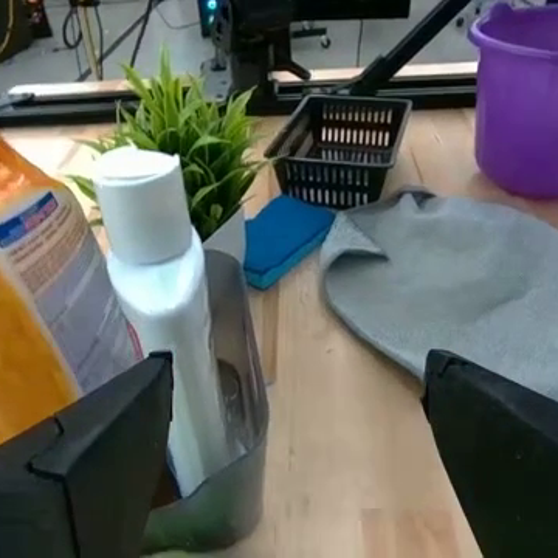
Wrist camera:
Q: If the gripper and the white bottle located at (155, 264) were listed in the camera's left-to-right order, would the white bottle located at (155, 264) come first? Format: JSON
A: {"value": "yes"}
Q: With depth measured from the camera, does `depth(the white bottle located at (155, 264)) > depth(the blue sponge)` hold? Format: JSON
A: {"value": "no"}
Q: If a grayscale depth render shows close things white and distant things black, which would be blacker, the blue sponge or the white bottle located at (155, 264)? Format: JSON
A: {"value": "the blue sponge"}
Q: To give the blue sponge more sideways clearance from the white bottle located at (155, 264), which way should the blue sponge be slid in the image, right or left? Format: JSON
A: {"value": "right"}
